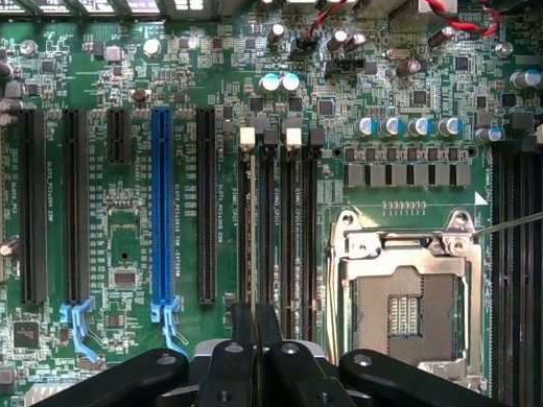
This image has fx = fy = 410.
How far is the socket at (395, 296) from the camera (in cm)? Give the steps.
True span ≈ 7.7 cm
Opposite edges: (327, 294), (480, 299)
Span in the image = √((480 − 327)² + (299 − 294)²) = 153 px
Depth = focal length × true span / span in the image = 410 × 7.7 / 153 = 20.6 cm
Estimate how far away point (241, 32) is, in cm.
19.9
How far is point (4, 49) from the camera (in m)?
0.20
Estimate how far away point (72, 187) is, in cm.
19.4
